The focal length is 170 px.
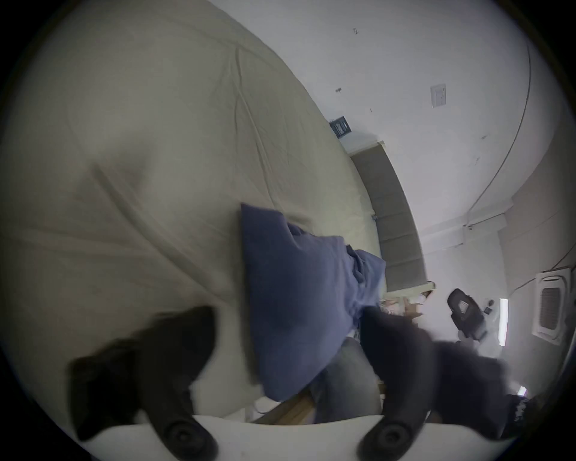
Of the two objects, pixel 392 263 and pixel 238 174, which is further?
pixel 392 263

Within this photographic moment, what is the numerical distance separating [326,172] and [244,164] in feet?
1.049

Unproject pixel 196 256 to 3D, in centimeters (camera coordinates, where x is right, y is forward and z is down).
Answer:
(-5.6, 9.5, 1.6)

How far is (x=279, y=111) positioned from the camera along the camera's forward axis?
0.860 ft

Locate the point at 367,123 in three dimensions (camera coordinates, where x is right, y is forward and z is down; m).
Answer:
(0.623, 1.075, -0.845)

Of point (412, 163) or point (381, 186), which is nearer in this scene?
point (381, 186)

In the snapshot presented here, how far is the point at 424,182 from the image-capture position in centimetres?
170.2

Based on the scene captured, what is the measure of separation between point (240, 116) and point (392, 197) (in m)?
1.167

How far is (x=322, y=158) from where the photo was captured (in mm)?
428

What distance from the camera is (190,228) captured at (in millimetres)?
96

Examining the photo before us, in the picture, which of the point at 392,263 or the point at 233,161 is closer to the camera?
the point at 233,161

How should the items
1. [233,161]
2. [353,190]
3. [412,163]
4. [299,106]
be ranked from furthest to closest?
[412,163] → [353,190] → [299,106] → [233,161]

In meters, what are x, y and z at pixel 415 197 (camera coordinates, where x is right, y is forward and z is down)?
(1.622, 1.760, -0.436)

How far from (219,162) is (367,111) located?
52.81 inches

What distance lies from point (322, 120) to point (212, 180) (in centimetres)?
77.5

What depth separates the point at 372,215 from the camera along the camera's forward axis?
1038 millimetres

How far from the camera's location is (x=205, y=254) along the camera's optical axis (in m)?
0.101

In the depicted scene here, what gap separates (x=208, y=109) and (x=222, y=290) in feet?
0.524

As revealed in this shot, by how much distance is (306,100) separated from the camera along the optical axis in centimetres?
50.9

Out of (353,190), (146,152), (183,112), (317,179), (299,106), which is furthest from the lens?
(353,190)

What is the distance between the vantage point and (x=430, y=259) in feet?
8.366

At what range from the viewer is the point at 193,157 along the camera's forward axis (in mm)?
107

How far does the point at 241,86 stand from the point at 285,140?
11.2 centimetres
